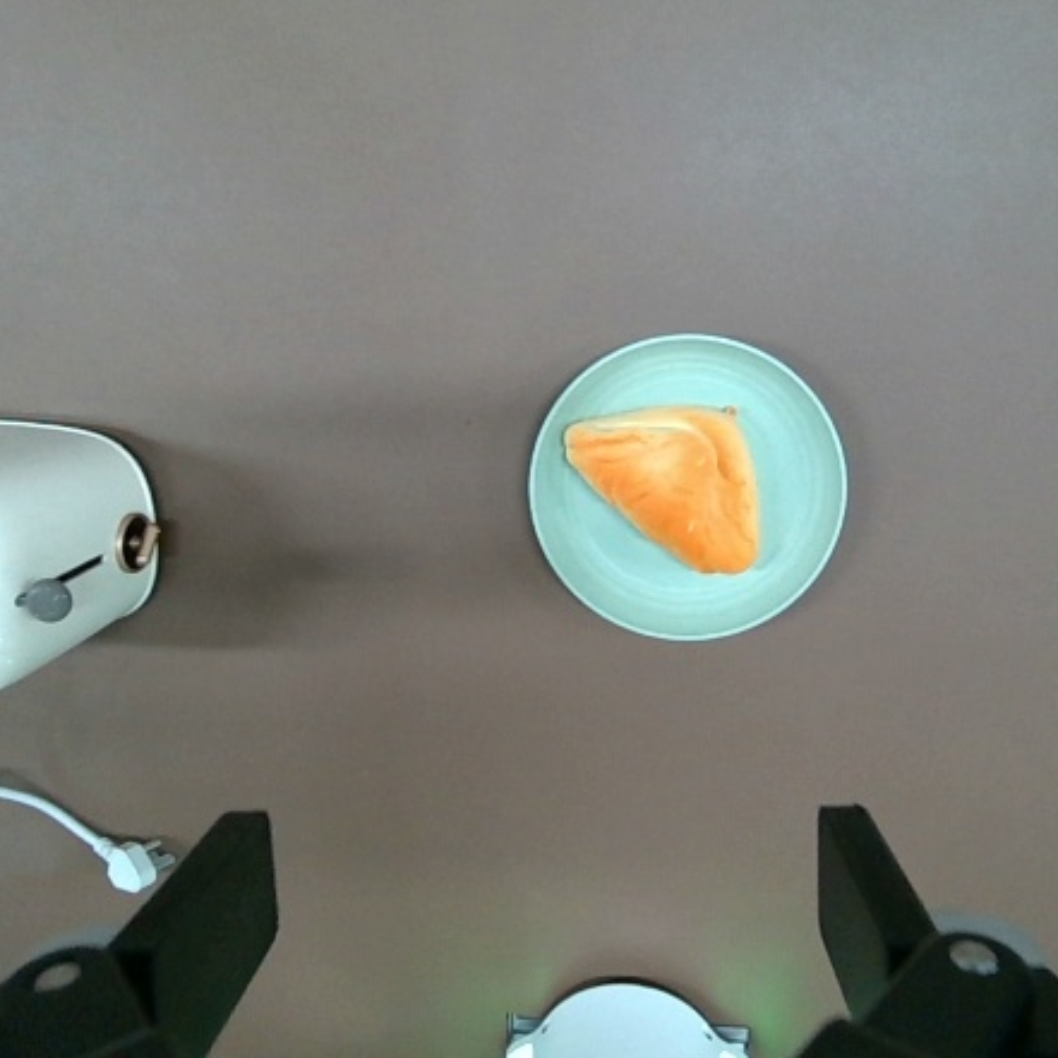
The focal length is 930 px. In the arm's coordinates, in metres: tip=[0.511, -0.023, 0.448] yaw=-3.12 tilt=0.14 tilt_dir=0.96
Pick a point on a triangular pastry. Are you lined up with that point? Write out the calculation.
Triangular pastry: pixel (675, 469)
Where the gripper would land: (658, 399)
Offset right in the picture ≈ 0.011 m
Offset up in the picture ≈ -0.037 m
Picture right, in the arm's axes = (cos(yaw), sin(yaw)) = (cos(-3.12), sin(-3.12)) = (-1.000, -0.022)
Picture up, in the arm's axes = (-sin(yaw), cos(yaw)) = (0.022, -1.000)
Move = offset right × picture right + offset up × picture up = 0.011 × (-1.000, -0.022) + (-0.037) × (0.022, -1.000) = (-0.012, 0.037) m
Goal = tip + move = (0.511, -0.023) + (-0.012, 0.037) = (0.499, 0.014) m
Length of the move = √((-0.012)² + 0.037²) = 0.039 m
Lined up (within 0.02 m)? 0.039 ≥ 0.02, so no
